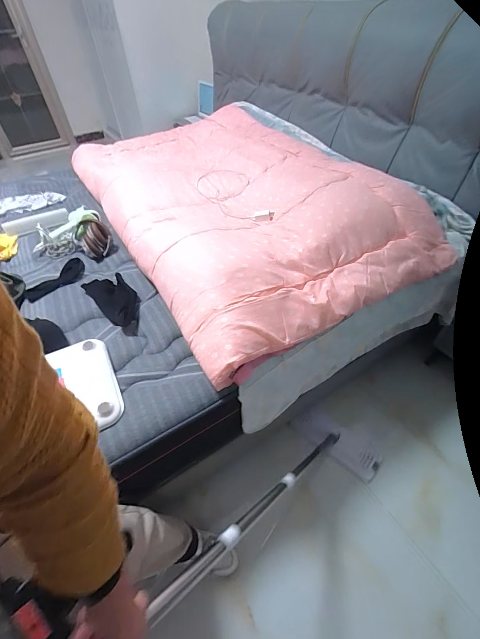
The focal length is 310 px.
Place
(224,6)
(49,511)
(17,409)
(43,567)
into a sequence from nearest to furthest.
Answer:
1. (17,409)
2. (49,511)
3. (43,567)
4. (224,6)

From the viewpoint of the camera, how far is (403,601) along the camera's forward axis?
34.56 inches

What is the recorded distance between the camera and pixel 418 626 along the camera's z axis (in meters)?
0.831

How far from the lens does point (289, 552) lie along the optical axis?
1025 mm

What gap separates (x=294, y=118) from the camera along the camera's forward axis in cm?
136.7

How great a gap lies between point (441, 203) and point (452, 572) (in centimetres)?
110.5

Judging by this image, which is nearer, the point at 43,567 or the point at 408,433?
the point at 43,567

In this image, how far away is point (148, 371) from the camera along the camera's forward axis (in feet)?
2.492

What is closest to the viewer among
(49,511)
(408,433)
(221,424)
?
(49,511)

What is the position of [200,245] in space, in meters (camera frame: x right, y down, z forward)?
(-0.108, -0.204, 0.845)

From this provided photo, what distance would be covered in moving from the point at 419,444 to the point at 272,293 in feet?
2.845

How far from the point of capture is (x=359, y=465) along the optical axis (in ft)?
3.296

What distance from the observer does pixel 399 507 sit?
103.3 centimetres

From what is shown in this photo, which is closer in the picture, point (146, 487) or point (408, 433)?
point (146, 487)

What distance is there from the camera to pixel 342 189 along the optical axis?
93.3cm

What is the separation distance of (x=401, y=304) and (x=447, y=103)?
573mm

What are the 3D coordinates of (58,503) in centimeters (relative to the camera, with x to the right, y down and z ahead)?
(-13.7, 13.8, 23.2)

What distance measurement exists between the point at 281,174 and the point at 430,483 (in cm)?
117.8

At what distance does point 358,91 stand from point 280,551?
1.607 m

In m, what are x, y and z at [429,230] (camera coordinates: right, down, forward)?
(0.558, -0.262, 0.906)

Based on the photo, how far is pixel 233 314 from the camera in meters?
0.705

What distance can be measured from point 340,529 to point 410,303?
2.606ft
